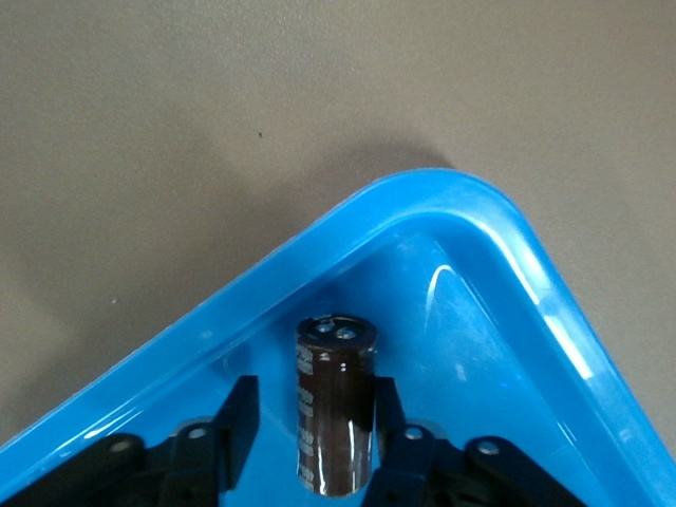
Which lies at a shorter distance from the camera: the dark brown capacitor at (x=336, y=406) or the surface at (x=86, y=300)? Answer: The dark brown capacitor at (x=336, y=406).
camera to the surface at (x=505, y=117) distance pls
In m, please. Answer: 0.144 meters.
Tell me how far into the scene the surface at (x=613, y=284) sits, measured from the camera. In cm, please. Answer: 15.9 centimeters.
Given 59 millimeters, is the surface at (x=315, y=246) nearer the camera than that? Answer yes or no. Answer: No.
